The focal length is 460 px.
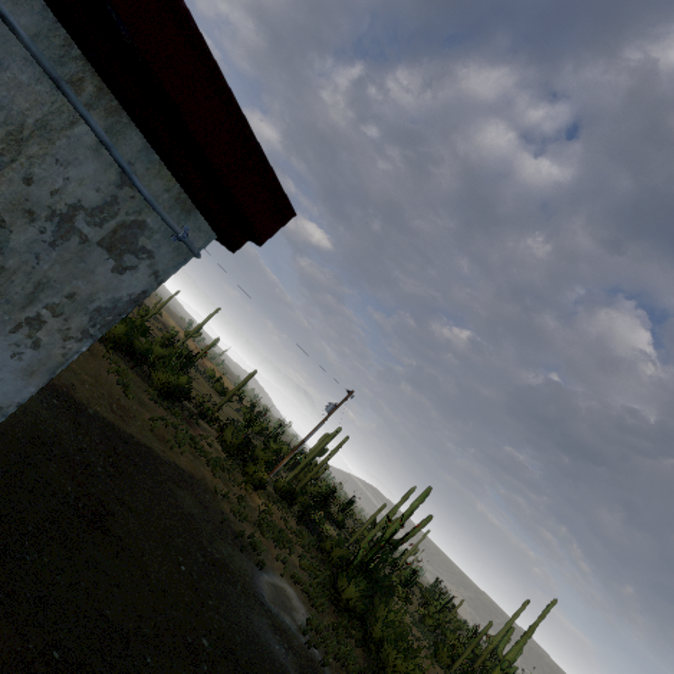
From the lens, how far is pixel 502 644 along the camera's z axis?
36450mm

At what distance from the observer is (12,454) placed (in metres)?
8.08

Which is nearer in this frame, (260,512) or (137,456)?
(137,456)

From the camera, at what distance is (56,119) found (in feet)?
3.71

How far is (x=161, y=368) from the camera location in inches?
1015

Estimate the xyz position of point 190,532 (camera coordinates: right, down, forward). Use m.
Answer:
(-4.14, 5.47, 12.75)

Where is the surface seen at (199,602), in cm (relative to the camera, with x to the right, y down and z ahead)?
(-304, 581, 996)

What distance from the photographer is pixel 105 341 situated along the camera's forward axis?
21.8 metres

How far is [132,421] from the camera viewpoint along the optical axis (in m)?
17.0

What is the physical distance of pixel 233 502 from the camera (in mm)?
20508

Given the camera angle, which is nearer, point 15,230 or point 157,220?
point 15,230

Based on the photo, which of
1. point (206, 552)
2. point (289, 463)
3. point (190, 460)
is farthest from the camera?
point (289, 463)

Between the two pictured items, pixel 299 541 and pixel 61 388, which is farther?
pixel 299 541

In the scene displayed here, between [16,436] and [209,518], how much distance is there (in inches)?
324

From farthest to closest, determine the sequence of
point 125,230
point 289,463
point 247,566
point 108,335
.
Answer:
1. point 289,463
2. point 108,335
3. point 247,566
4. point 125,230

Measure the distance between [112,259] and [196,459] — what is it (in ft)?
69.0

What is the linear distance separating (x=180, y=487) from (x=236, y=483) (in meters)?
8.80

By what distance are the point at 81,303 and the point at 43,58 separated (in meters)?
0.65

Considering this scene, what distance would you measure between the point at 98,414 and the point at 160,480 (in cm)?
278

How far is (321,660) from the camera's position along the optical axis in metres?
13.5

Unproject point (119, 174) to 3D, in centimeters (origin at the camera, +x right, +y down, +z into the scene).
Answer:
(-61, -46, 128)

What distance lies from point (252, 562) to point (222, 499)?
383 centimetres

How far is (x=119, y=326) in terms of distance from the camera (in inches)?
871
